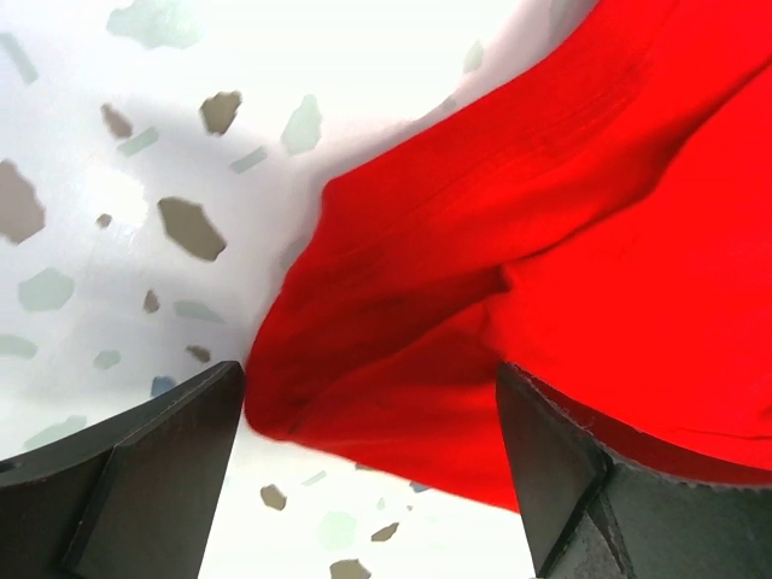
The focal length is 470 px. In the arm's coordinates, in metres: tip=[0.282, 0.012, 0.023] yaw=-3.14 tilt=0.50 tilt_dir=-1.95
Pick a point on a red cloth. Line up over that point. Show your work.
Red cloth: pixel (572, 229)
Going straight down, the gripper lands at: (363, 357)
Error right in the picture ≈ 0.068 m
Error up in the picture ≈ 0.041 m
Picture right, in the arm's axes = (cos(yaw), sin(yaw)) = (cos(-3.14), sin(-3.14)) = (-1.000, -0.002)
Picture up, in the arm's axes = (-sin(yaw), cos(yaw)) = (0.002, -1.000)
Move = error right × picture right + error up × picture up = 0.068 × (-1.000, -0.002) + 0.041 × (0.002, -1.000) = (-0.068, -0.041) m
New position = tip + move = (0.282, 0.012) + (-0.068, -0.041) = (0.214, -0.029) m
Distance to move = √((-0.068)² + (-0.041)²) = 0.079 m
Lined up before moving (within 0.02 m)? 0.079 ≥ 0.02, so no
